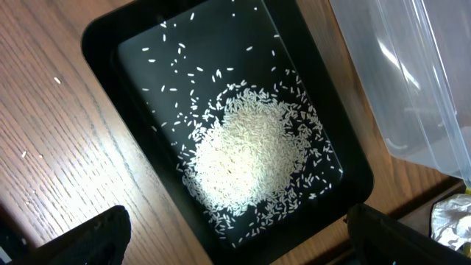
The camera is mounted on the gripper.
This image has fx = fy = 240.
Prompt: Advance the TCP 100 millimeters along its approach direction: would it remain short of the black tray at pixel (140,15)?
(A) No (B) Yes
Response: (B) Yes

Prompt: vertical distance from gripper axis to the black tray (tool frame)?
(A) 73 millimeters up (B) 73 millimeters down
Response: (A) 73 millimeters up

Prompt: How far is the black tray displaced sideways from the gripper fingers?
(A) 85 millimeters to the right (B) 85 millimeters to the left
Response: (B) 85 millimeters to the left

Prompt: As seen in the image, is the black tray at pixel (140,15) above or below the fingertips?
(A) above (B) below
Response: (A) above

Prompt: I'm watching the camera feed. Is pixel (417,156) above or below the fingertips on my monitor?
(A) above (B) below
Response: (A) above

